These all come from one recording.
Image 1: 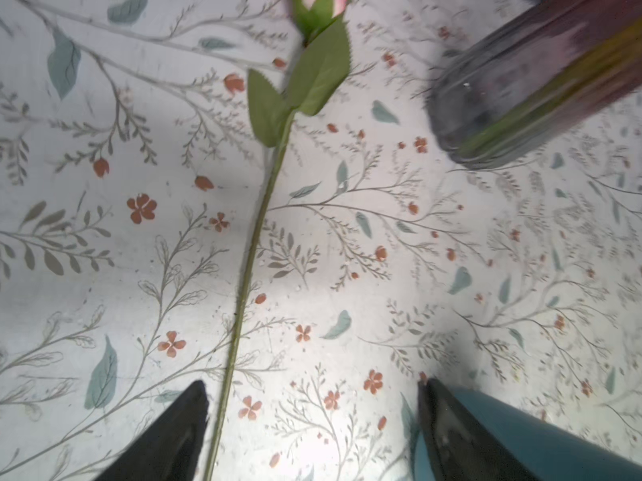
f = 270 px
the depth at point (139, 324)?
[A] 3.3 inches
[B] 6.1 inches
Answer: B
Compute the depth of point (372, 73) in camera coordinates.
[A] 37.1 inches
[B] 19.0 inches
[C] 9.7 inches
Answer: C
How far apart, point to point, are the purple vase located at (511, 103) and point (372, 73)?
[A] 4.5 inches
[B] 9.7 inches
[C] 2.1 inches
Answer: A
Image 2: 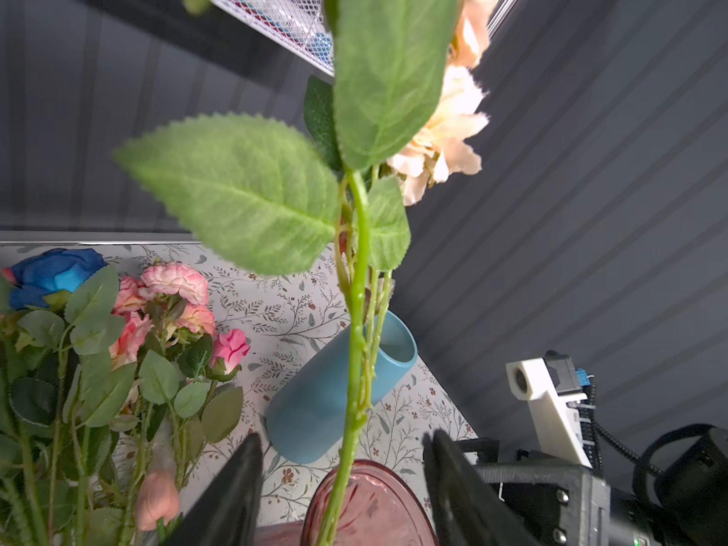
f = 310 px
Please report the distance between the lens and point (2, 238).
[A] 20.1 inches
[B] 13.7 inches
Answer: B
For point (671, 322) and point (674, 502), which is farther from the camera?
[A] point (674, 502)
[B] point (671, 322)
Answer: B
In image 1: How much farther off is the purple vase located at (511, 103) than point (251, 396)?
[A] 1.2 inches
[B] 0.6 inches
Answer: A
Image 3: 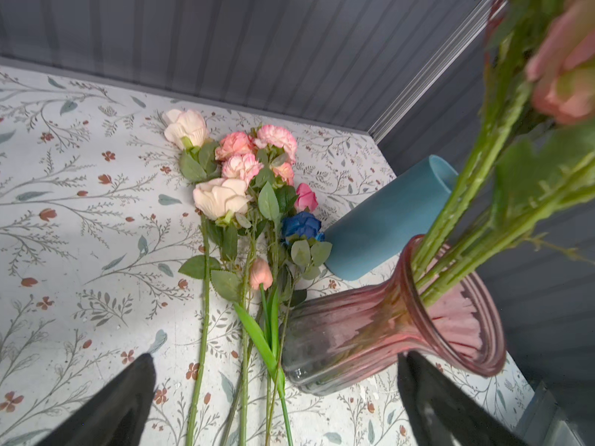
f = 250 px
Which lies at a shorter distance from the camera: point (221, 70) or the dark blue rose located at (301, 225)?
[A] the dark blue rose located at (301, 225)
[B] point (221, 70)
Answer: A
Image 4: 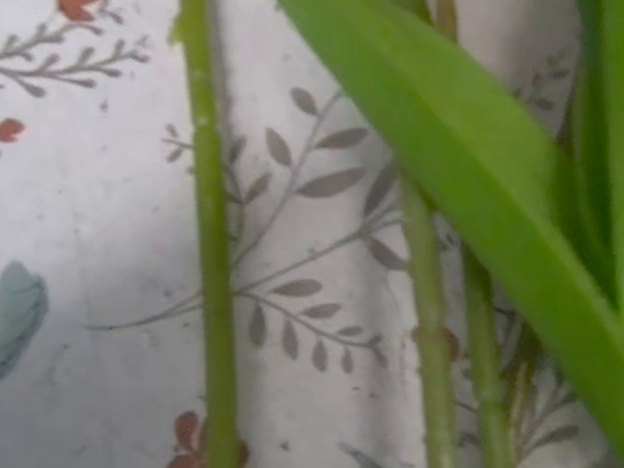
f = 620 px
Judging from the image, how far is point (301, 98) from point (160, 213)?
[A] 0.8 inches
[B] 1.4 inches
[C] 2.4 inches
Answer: B
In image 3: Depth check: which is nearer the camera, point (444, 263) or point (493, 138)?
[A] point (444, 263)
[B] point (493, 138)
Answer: B
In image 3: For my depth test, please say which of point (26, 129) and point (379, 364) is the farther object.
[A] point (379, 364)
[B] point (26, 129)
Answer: B
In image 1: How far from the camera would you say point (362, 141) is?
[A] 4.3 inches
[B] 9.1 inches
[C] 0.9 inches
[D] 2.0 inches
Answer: B
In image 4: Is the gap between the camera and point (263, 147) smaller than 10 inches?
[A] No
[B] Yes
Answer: B
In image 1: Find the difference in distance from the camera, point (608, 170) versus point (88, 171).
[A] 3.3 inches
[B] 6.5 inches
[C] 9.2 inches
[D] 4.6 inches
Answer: C
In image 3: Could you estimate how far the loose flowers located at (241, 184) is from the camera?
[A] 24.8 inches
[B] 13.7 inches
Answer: B
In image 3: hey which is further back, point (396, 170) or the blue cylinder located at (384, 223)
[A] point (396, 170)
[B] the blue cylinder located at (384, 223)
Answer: A
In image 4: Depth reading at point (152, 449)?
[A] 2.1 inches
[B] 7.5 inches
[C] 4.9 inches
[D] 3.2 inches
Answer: C
